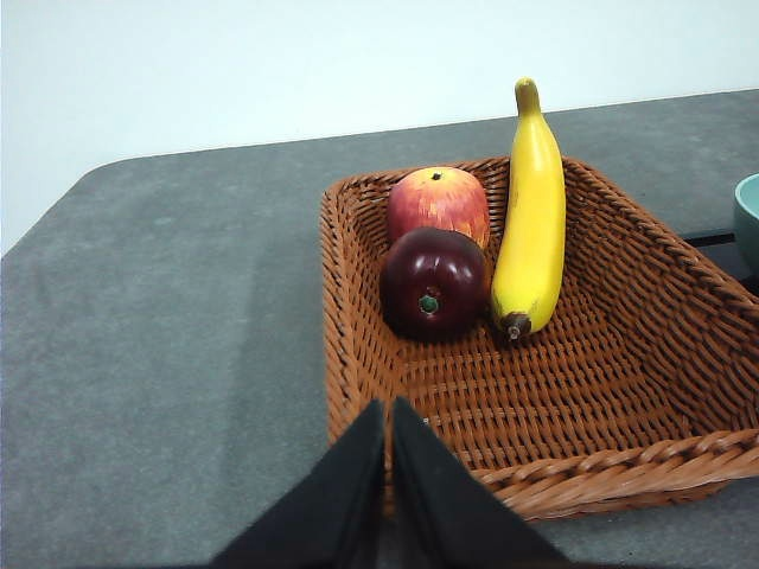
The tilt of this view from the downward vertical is 57°.
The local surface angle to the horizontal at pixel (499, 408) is 1°.
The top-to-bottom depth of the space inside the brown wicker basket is 5.3 cm.
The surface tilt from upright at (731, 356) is 22°.
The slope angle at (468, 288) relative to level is 62°.
